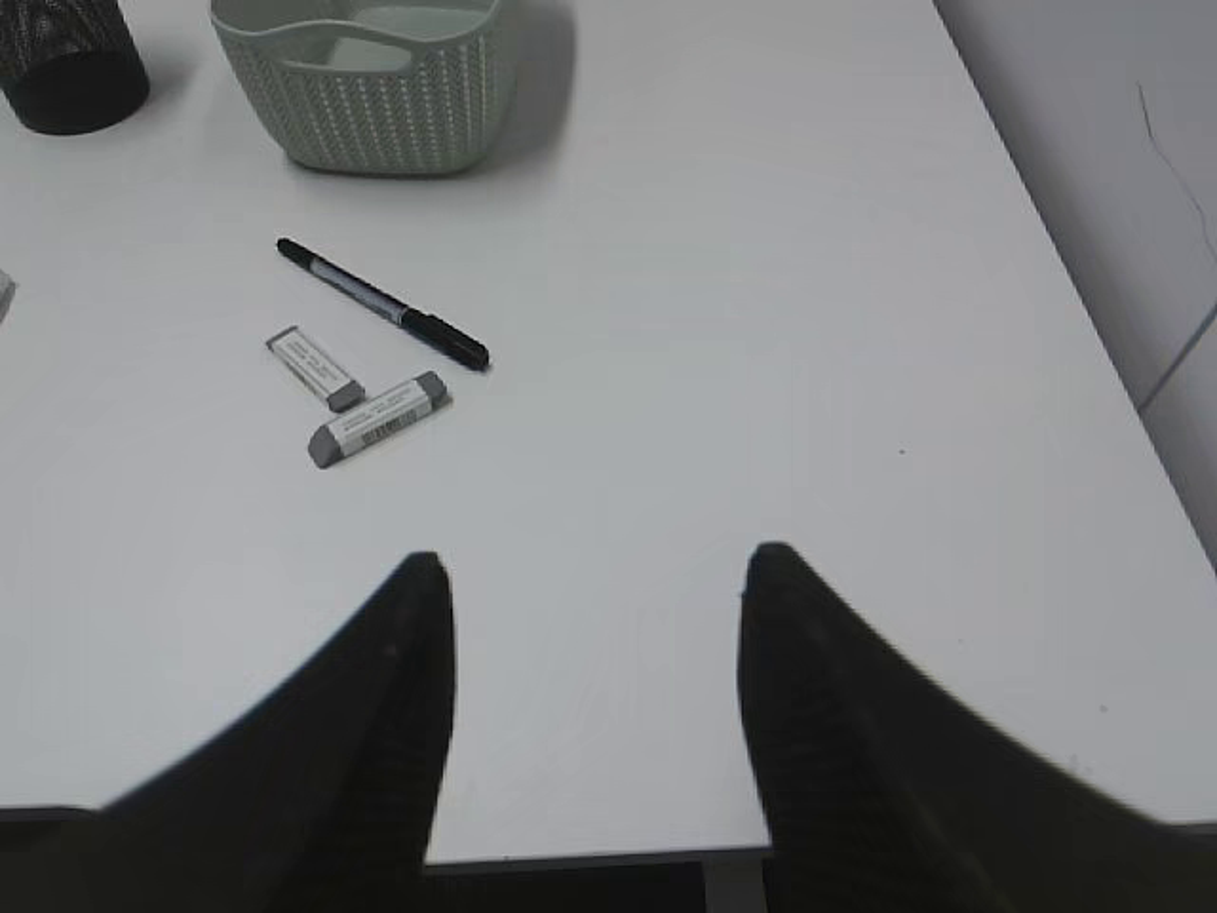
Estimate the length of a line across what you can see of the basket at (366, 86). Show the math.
Physical span ≈ 13.7 cm
Opposite edges: (244, 87), (512, 87)
Span in the image = 512 - 244 = 268 px
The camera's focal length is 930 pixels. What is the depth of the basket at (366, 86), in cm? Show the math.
Distance from the camera = focal length × physical span / span in the image = 930 × 13.7 / 268 = 47.5 cm
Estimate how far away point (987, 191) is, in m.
0.522
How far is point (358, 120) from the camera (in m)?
0.486
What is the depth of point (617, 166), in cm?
53.5
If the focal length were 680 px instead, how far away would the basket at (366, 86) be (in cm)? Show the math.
Distance from the camera = focal length × physical span / span in the image = 680 × 13.7 / 268 = 34.8 cm
